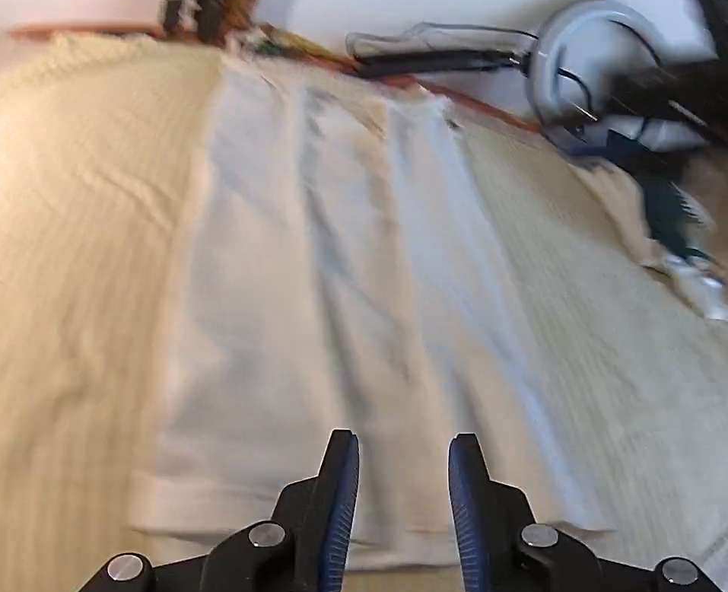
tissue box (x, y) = Not in frame.
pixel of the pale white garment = [324, 274]
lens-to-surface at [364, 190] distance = 33.2 cm.
